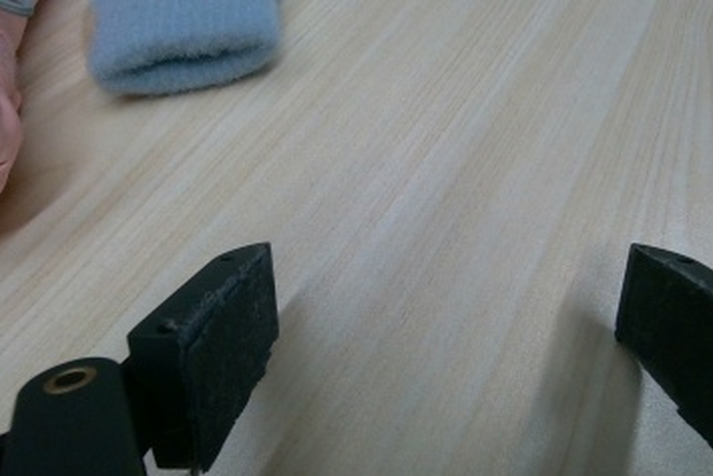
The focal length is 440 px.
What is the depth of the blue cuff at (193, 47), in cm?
12.6
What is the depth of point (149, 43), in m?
0.125
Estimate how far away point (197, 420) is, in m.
0.063
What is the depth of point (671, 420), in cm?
9.6
